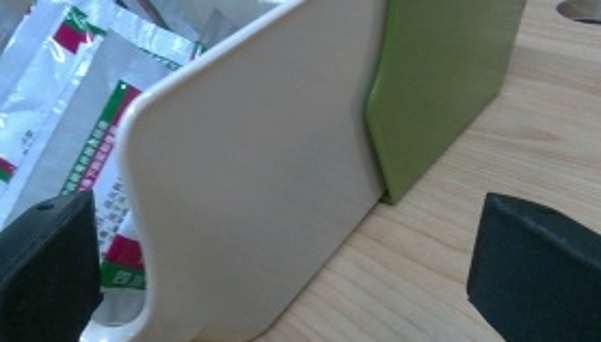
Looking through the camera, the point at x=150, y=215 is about 98 millimeters away.
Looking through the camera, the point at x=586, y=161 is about 238 millimeters away.
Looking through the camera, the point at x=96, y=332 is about 99 millimeters away.
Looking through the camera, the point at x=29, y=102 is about 147 millimeters away.
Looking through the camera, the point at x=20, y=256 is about 60 millimeters away.
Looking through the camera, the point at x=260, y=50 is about 108 millimeters away.
